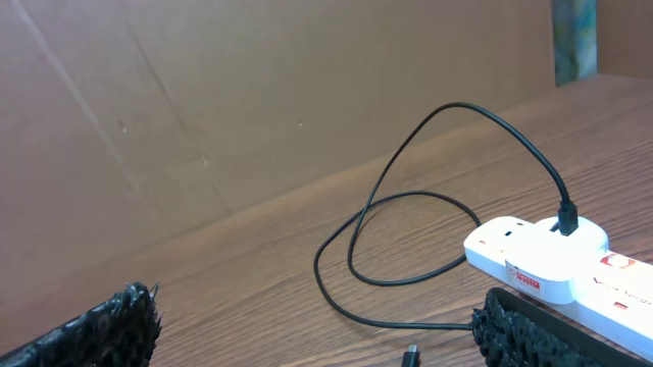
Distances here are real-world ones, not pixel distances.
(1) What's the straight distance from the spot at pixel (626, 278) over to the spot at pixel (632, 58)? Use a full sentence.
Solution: The distance from the spot at pixel (626, 278) to the spot at pixel (632, 58) is 514 mm.
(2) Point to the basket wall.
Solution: I don't see the basket wall anywhere in the frame.
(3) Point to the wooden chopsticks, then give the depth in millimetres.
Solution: I don't see the wooden chopsticks anywhere in the frame.
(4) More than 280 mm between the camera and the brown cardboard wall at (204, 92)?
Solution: Yes.
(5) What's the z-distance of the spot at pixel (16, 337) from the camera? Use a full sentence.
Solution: Judging by eye, the spot at pixel (16, 337) is 540 mm from the camera.
